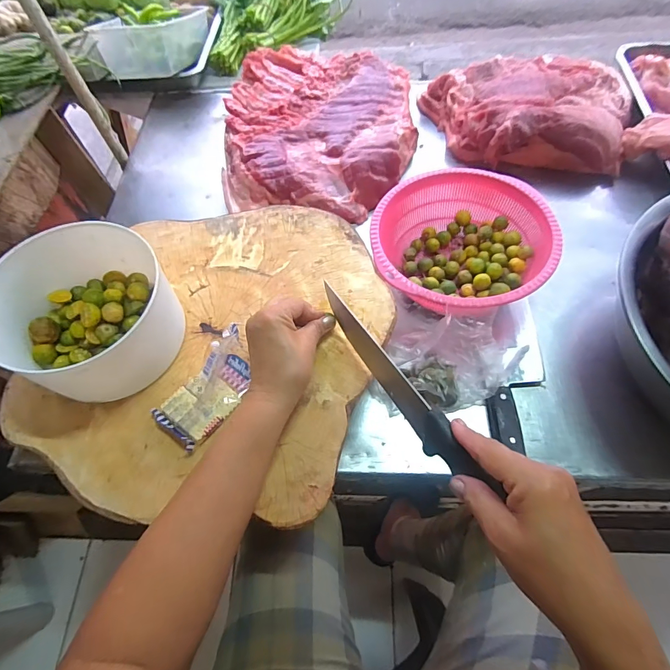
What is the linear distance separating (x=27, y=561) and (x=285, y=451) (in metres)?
1.074

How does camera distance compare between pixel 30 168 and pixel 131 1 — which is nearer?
pixel 30 168

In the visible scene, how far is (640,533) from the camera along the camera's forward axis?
3.232ft

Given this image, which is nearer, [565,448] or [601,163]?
[565,448]

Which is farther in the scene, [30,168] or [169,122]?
[169,122]

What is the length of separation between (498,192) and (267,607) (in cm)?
60.7

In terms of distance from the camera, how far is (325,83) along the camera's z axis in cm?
71.8

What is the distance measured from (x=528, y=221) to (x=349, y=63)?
0.459 meters

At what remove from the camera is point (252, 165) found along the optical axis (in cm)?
64.2

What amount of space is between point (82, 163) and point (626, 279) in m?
0.874

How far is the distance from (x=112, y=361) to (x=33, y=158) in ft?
1.548

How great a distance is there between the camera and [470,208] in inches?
24.22

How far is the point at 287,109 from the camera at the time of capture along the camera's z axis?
70.0 centimetres

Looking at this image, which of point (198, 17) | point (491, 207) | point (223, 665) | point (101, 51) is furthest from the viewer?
point (198, 17)

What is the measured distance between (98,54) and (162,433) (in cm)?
73.9

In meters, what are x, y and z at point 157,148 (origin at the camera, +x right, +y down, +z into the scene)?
(-0.334, -0.350, 0.744)

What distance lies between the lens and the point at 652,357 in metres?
0.392

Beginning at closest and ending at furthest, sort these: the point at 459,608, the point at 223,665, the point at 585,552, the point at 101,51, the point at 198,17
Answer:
the point at 585,552
the point at 223,665
the point at 459,608
the point at 101,51
the point at 198,17

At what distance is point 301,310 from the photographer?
0.410 meters

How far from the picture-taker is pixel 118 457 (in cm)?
39.3

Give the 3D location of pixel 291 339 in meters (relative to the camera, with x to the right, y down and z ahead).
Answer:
(-0.041, 0.004, 0.381)

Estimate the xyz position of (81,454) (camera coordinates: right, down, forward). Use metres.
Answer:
(-0.251, 0.119, 0.393)

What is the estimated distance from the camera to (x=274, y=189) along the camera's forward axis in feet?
2.064
